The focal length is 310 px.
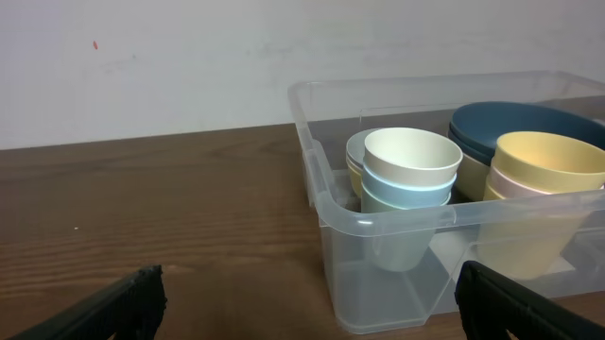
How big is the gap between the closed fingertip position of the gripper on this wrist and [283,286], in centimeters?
21.4

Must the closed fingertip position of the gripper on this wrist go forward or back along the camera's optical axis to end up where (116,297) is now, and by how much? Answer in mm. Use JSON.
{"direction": "back", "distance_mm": 23}

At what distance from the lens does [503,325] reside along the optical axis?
7.5cm

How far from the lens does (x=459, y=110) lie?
1.246ft

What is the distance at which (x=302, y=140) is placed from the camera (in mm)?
253

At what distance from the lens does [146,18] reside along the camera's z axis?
480mm

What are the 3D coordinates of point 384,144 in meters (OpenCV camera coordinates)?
(0.070, -0.023, 0.271)

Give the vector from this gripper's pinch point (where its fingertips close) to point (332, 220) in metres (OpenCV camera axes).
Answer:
(0.017, -0.005, 0.082)

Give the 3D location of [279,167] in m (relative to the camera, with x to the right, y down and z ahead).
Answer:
(-0.039, -0.005, 0.480)

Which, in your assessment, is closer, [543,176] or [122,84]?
[543,176]

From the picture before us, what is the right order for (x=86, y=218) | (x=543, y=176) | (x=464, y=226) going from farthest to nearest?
(x=86, y=218), (x=543, y=176), (x=464, y=226)

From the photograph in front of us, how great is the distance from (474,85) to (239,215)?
36.2 cm

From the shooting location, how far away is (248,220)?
377mm

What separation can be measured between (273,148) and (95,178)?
27.9cm

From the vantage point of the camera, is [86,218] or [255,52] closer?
[86,218]

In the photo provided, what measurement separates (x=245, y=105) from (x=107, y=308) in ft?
1.77

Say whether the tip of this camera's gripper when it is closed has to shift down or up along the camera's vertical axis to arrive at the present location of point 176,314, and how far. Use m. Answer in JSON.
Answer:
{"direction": "down", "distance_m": 0.094}

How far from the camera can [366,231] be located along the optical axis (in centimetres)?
17.0

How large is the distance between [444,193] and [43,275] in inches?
15.44

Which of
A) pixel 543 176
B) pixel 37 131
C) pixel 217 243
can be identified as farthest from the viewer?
pixel 37 131

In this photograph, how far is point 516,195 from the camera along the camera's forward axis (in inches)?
9.42

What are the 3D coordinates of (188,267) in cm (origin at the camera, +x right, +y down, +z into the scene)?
(-11.9, 10.0, 31.5)

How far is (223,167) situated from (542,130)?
445mm

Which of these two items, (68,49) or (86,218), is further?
(68,49)

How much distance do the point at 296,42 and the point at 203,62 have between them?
0.540 feet

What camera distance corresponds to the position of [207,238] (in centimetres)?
35.1

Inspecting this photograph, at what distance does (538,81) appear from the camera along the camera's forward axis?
42.7cm
